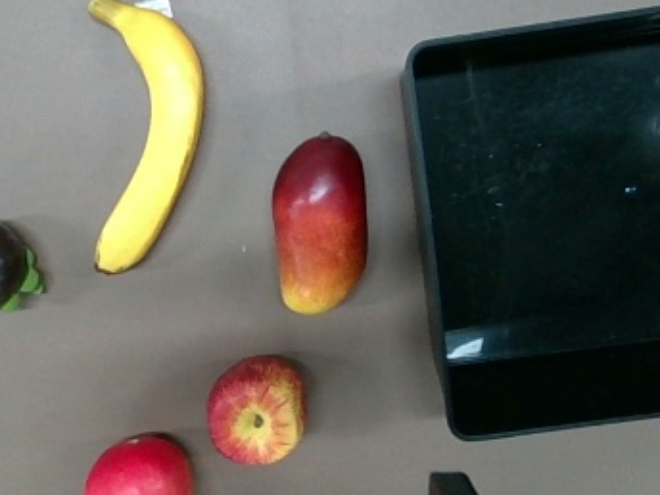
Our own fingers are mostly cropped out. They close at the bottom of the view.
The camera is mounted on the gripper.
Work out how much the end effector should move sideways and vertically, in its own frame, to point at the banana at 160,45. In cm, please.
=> 5.7 cm left; 14.3 cm up
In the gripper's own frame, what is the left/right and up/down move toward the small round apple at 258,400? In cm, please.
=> 0.8 cm right; 9.1 cm down
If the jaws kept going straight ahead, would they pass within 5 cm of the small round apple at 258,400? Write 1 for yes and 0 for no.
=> 0
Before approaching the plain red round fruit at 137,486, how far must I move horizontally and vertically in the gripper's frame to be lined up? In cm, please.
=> 7.5 cm left; 15.4 cm down
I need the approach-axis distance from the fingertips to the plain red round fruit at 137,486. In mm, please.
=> 328 mm
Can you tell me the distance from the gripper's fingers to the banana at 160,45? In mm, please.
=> 374 mm
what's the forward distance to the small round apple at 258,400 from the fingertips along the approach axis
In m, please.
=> 0.323 m
